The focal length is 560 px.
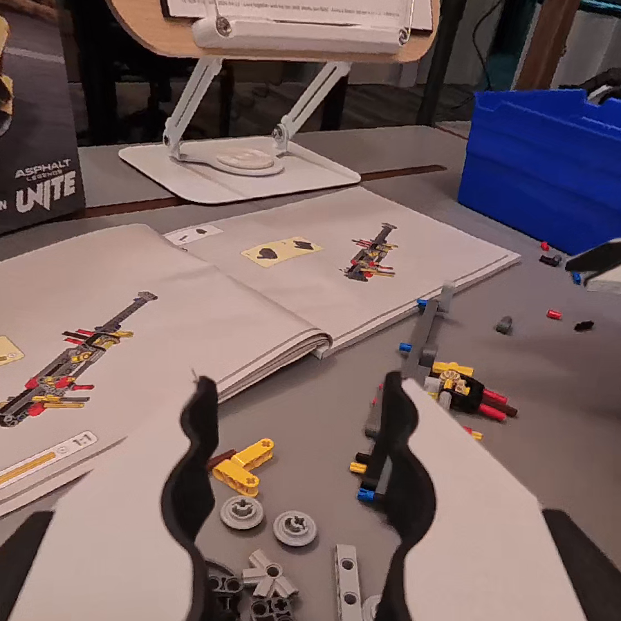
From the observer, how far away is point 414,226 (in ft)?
1.864

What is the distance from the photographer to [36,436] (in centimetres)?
25.7

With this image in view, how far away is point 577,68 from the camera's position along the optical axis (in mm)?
5048

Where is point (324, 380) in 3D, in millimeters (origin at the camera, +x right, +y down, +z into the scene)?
(9, 46, 332)

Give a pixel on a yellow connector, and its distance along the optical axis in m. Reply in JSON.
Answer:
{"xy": [246, 465], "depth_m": 0.251}

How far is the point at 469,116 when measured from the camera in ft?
15.254

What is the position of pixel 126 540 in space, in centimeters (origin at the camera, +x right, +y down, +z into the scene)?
(-2.9, 3.6, 8.0)

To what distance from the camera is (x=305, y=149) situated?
29.23 inches

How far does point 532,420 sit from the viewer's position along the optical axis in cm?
32.3

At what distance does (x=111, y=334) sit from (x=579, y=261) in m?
0.266

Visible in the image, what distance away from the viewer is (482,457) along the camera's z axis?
0.103 metres

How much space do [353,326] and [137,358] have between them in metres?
0.143

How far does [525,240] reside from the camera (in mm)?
588
